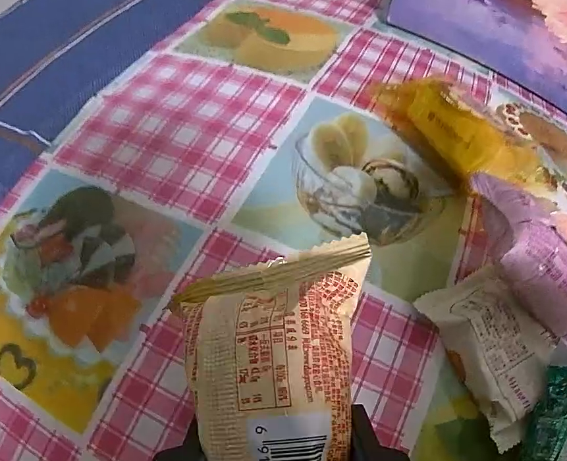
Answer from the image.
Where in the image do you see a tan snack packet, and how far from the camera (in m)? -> [278, 380], 0.089 m
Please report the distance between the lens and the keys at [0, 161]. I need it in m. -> Not in view.
